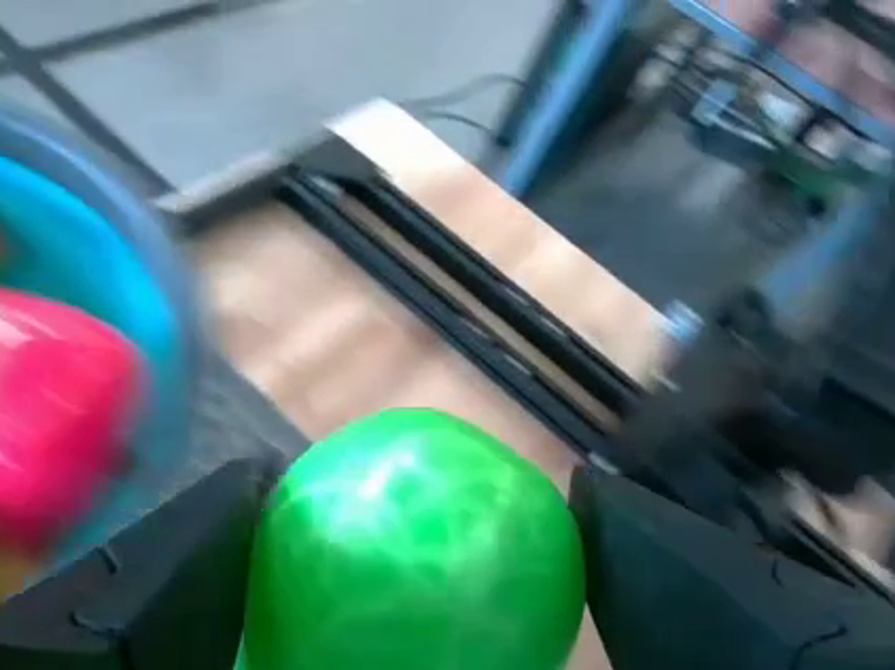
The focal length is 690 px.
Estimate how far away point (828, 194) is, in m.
2.152
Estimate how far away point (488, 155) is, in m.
2.058
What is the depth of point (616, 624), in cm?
9.2
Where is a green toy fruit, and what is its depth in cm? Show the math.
Location: (418, 592)
Edges: (253, 570), (576, 629)
Span in the image = √((576 - 253)² + (629 - 570)²) = 328 px
Physical span ≈ 4.4 cm
Depth = focal length · physical span / span in the image = 690 · 4.4 / 328 = 9.3 cm
